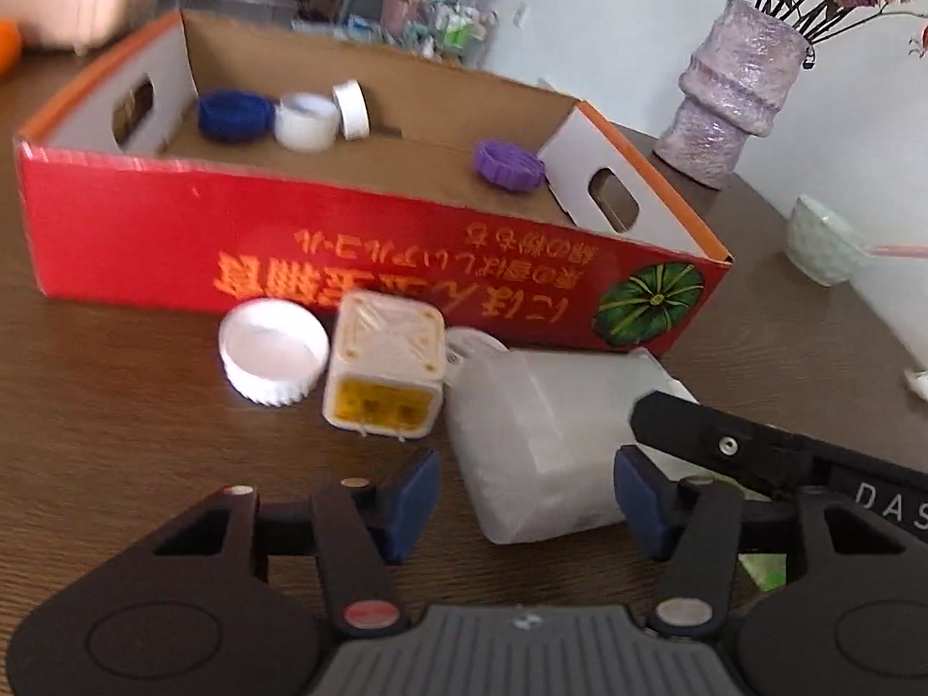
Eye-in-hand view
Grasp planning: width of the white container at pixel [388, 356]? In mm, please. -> 38
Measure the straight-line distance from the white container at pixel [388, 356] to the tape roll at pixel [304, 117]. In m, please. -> 0.212
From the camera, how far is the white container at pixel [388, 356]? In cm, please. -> 17.5
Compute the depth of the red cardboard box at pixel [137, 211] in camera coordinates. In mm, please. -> 147
